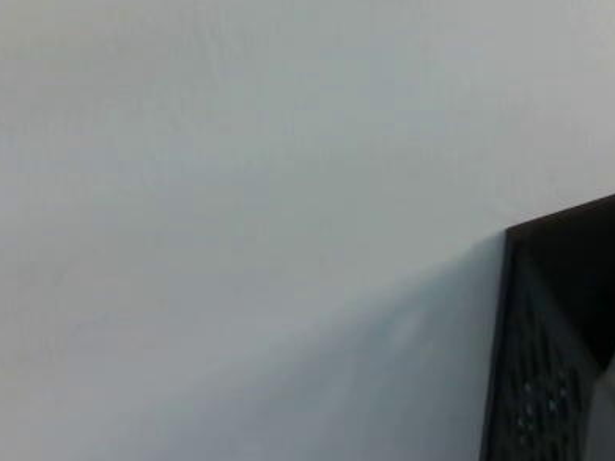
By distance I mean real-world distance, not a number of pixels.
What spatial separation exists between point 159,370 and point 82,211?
10.6 cm

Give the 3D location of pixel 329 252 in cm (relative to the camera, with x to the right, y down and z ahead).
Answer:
(0.9, 0.9, 39.8)

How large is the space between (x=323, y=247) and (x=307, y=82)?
9.0cm

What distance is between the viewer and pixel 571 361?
16.51 inches

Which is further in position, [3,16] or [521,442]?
[521,442]

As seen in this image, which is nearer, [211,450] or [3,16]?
[3,16]

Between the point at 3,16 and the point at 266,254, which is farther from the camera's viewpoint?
the point at 266,254

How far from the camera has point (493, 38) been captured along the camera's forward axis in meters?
0.344

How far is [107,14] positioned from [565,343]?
24.8 cm

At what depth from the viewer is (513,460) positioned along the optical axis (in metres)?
0.539

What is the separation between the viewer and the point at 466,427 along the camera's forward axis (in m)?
0.563

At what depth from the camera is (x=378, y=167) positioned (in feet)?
1.216

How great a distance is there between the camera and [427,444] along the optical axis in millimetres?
559

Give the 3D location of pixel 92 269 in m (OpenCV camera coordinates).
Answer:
(-0.080, 0.015, 0.353)

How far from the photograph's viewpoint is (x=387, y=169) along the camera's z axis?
0.373m

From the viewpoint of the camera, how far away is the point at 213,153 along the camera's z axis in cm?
33.4

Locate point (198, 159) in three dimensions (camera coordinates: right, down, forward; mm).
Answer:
(-38, -25, 334)

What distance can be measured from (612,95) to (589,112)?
11mm

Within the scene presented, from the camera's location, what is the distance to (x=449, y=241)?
424mm

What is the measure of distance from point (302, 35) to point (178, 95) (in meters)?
0.045

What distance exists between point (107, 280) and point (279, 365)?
11.3cm
